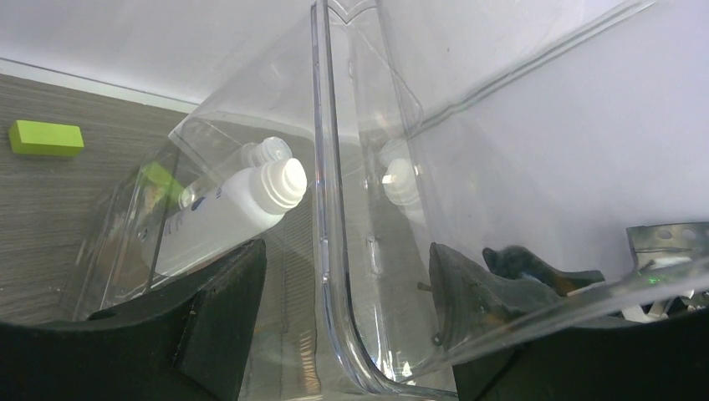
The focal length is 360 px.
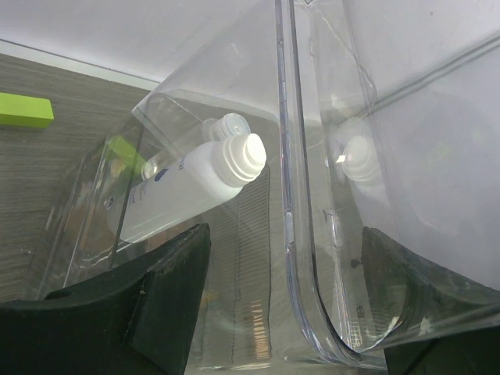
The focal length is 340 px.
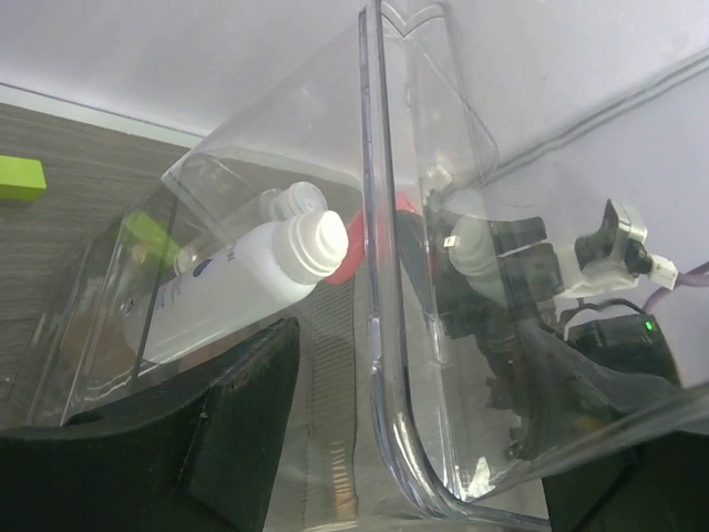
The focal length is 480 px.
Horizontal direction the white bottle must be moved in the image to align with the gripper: right.
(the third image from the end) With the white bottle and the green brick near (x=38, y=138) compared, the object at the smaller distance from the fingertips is the white bottle.
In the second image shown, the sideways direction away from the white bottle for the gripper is right.
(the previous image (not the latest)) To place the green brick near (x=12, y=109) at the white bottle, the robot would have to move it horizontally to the right in the image.
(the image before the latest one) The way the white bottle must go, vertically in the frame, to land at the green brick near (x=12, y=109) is up.
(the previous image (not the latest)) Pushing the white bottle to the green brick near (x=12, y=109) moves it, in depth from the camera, farther
